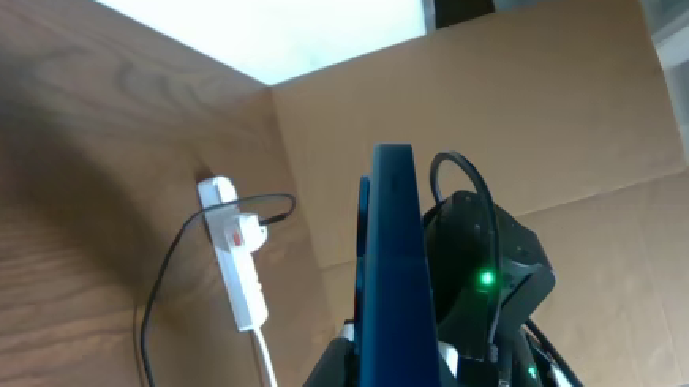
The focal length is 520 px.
Input: Give me the depth of pixel x=242, y=179.
Output: 33.6 inches
Input: pixel x=571, y=278 vs pixel x=180, y=160, which is further away
Output: pixel x=571, y=278
Input: Which is farther out, pixel x=601, y=3 or pixel x=327, y=293?
Output: pixel x=327, y=293
